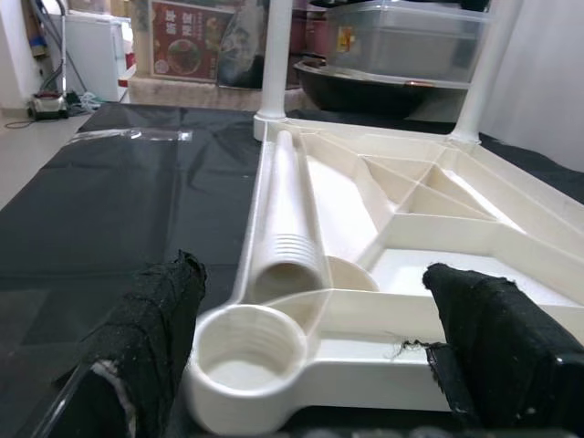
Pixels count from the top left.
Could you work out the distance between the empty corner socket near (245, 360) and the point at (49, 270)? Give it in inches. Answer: Looks like 6.9 inches.
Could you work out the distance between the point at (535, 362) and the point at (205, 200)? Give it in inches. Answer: Looks like 13.9 inches.
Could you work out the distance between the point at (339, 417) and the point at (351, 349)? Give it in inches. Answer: Looks like 1.2 inches.
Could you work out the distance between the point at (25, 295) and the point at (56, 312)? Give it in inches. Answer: Looks like 1.1 inches.
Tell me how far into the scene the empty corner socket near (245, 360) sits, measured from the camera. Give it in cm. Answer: Depth: 17.1 centimetres.
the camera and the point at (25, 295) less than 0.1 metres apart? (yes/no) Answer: no
